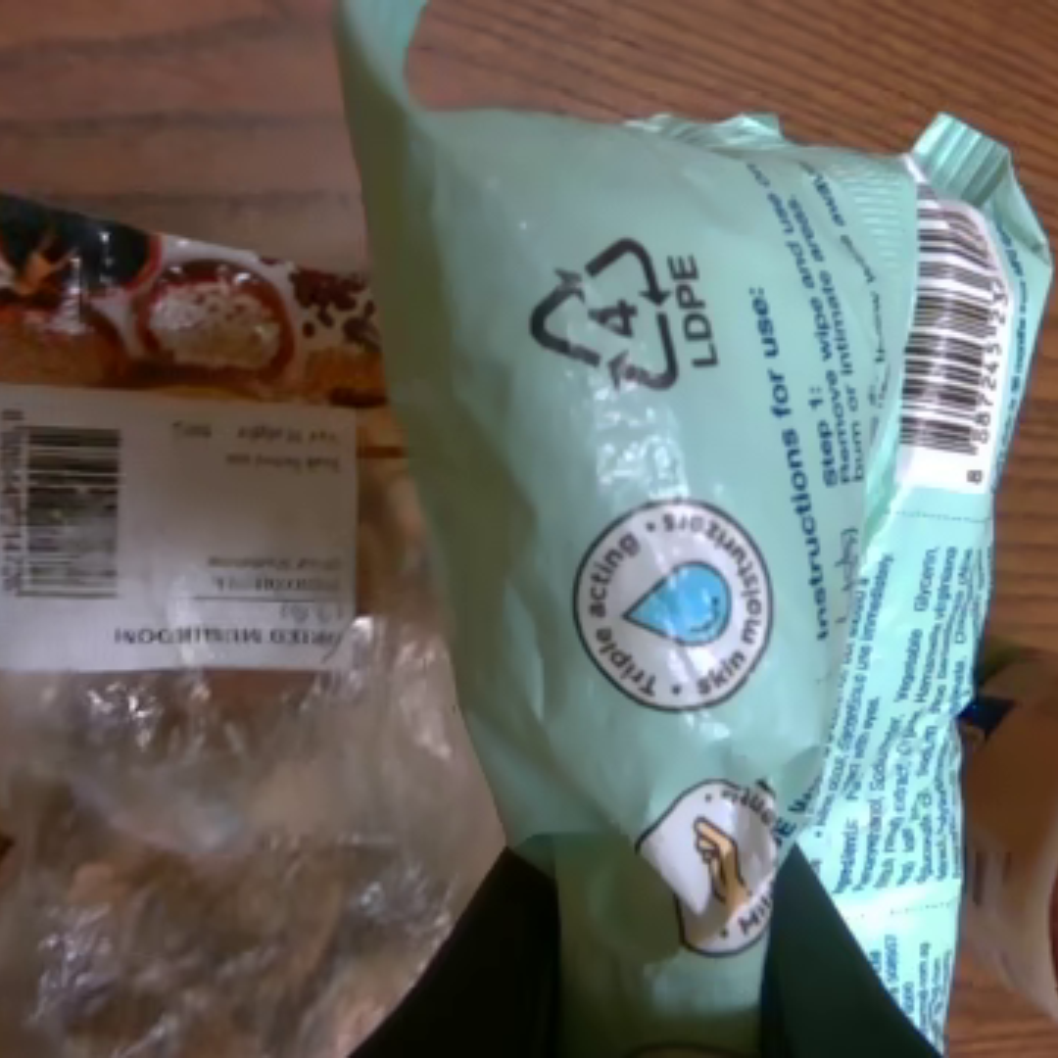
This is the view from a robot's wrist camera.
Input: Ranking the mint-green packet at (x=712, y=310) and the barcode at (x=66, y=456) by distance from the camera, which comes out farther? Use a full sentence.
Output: In terms of distance to the camera, between the mint-green packet at (x=712, y=310) and the barcode at (x=66, y=456) the larger belongs to the barcode.
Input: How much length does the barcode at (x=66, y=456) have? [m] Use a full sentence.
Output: Measured end to end, the barcode at (x=66, y=456) is approximately 0.024 metres.
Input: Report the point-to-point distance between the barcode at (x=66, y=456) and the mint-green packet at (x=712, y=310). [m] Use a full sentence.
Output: A straight line from the barcode at (x=66, y=456) to the mint-green packet at (x=712, y=310) would be 0.113 metres long.
